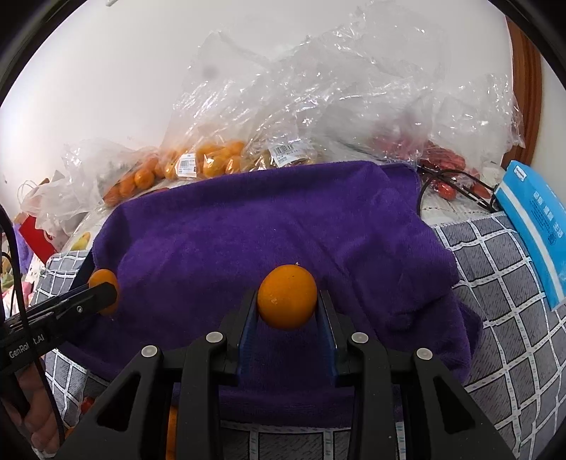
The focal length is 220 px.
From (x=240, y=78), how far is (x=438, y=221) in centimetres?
31.0

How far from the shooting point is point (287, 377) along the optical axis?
10.9 centimetres

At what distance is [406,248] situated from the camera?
5.06 inches

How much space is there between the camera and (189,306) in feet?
0.497

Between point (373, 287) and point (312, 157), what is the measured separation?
6.59 inches

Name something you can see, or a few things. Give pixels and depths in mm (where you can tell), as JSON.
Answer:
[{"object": "blue packet", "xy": [538, 226]}, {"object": "bag", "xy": [446, 166], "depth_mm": 204}, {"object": "grey checked cloth", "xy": [502, 301]}]

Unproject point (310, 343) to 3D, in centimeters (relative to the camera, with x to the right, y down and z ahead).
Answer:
(1.4, 6.2, 12.2)

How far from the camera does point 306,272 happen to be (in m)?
0.116

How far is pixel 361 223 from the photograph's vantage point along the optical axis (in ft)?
0.604

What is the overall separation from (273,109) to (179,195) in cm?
16.2

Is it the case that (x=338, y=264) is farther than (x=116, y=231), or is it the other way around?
(x=116, y=231)

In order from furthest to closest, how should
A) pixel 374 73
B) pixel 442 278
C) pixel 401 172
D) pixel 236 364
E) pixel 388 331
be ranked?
pixel 401 172, pixel 374 73, pixel 388 331, pixel 442 278, pixel 236 364

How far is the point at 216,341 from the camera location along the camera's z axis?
7.3cm

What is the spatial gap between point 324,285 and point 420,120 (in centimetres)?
19.6

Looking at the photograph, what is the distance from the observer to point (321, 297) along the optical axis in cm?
10.7

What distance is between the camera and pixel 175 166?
313mm

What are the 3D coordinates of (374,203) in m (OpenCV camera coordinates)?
(0.077, -0.033, 0.179)

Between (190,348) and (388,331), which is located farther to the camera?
(388,331)
